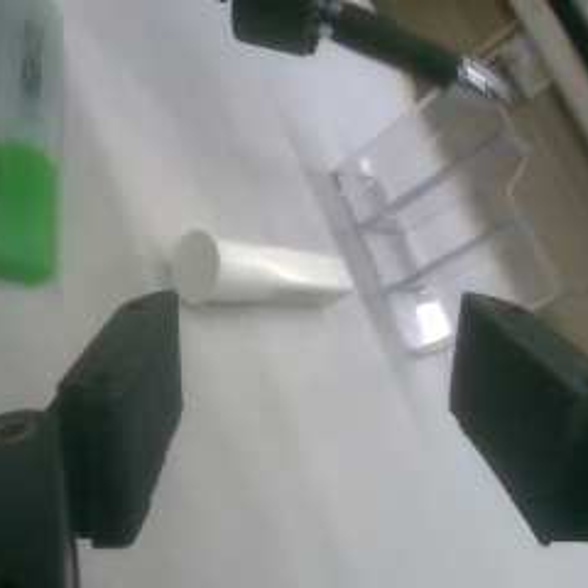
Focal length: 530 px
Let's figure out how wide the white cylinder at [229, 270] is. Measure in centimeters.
Maybe 2.2 cm.

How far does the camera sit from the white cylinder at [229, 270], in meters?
Close to 0.190 m.

